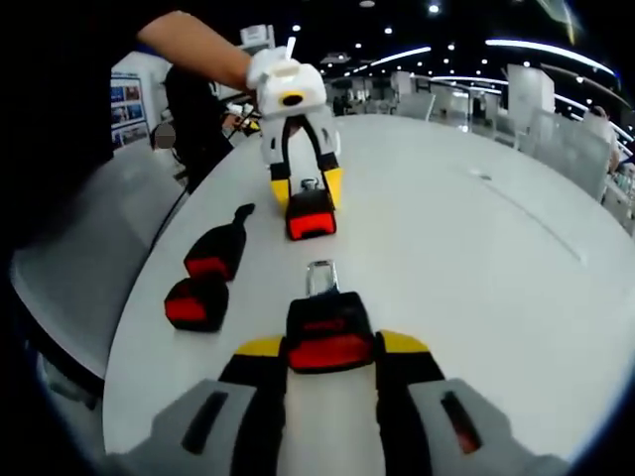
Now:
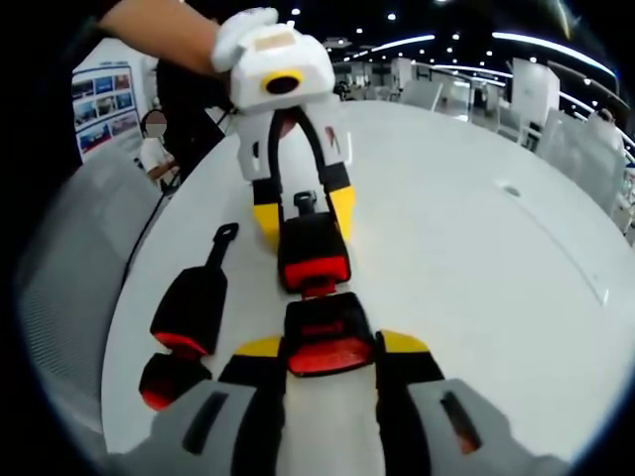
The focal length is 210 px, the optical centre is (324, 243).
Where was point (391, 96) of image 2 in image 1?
[391, 110]
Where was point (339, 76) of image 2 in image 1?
[341, 92]
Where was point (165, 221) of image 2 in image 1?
[187, 209]
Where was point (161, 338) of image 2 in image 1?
[190, 265]
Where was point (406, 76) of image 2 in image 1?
[405, 89]
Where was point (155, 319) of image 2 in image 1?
[187, 254]
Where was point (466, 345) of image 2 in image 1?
[434, 271]
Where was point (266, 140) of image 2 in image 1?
[280, 137]
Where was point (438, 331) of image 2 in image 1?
[408, 260]
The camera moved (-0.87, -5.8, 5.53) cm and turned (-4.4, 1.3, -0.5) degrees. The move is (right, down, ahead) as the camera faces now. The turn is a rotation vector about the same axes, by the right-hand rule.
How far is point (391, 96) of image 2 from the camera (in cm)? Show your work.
Match in image 1: (391, 110)
Lens distortion: too large to triangulate
Depth ≈ 397.6 cm
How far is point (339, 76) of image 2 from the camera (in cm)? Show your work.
Match in image 1: (341, 92)
Lens distortion: too large to triangulate
Depth ≈ 446.6 cm
